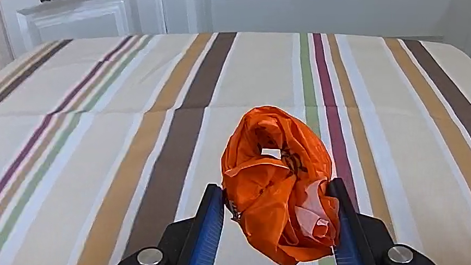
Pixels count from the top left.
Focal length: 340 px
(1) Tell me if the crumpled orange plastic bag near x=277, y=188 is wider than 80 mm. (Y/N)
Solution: N.
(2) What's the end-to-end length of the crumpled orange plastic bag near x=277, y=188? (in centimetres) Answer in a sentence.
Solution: The longest side of the crumpled orange plastic bag near x=277, y=188 is approximately 6 cm.
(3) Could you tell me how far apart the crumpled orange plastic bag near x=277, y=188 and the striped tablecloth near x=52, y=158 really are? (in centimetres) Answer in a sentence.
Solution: The 3D distance between the crumpled orange plastic bag near x=277, y=188 and the striped tablecloth near x=52, y=158 comes to 26 cm.
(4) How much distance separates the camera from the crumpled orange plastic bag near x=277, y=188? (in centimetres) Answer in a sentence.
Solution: From the viewpoint of this photo, the crumpled orange plastic bag near x=277, y=188 is 10 cm away.
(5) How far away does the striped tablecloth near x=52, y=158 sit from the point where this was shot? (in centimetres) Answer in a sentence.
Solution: The striped tablecloth near x=52, y=158 appears at a camera distance of 26 cm.
